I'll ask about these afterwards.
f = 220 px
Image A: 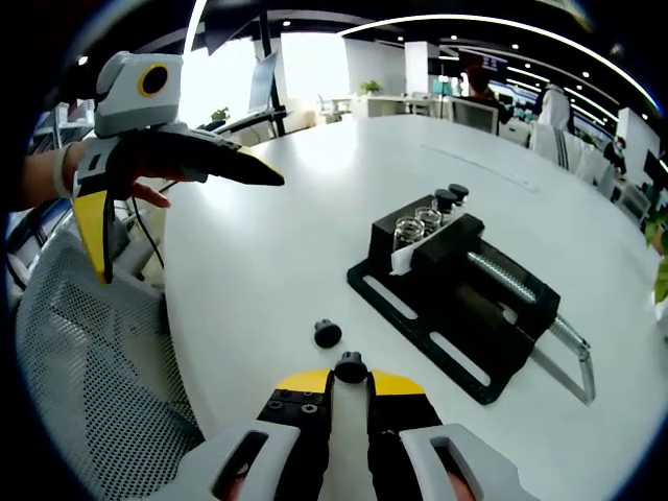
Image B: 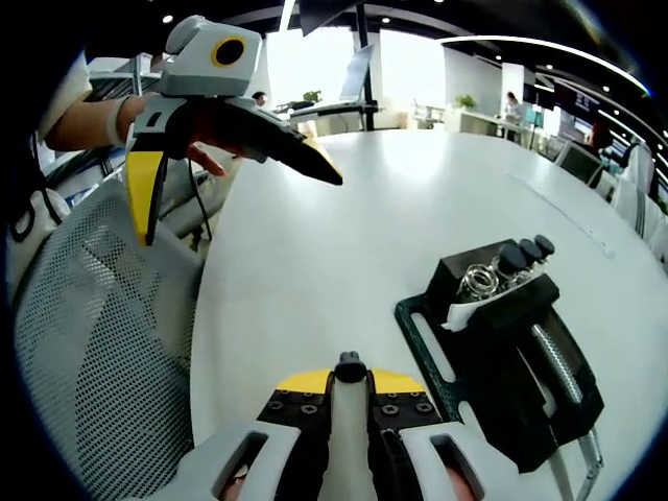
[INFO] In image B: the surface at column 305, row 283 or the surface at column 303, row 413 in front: The surface at column 303, row 413.
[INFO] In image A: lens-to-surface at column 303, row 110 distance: 395.3 cm.
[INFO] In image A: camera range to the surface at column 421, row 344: 13.5 cm.
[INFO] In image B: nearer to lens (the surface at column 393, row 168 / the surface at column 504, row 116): The surface at column 393, row 168.
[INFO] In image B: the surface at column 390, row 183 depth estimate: 31.9 cm.
